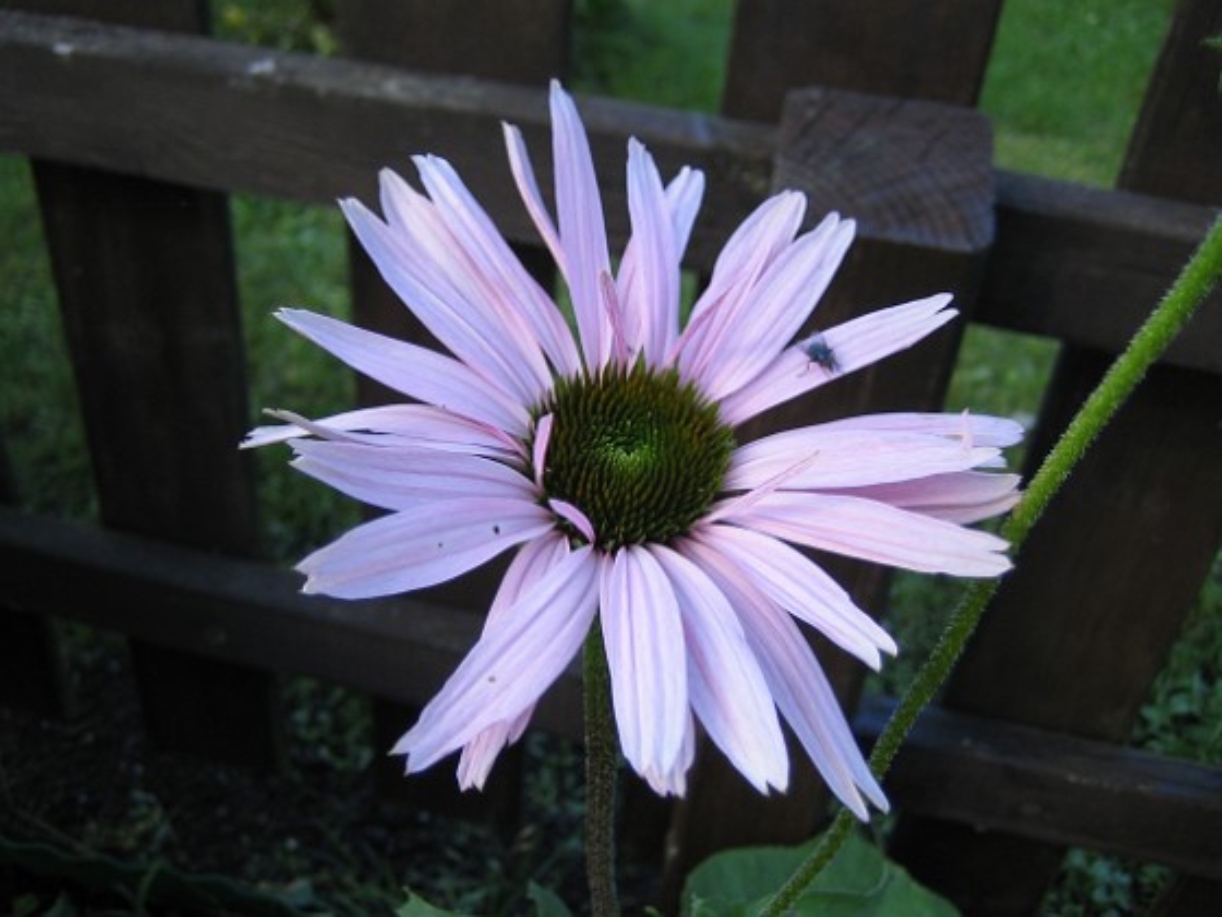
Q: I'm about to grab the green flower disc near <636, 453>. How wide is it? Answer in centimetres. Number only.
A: 2.8
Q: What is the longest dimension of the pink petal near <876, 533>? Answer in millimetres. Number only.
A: 40
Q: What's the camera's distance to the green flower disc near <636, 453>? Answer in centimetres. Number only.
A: 31.8
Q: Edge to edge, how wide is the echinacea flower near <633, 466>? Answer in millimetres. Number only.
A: 102
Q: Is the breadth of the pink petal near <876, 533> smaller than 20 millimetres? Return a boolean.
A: true
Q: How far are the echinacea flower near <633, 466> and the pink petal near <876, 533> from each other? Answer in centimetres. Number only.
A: 4.2
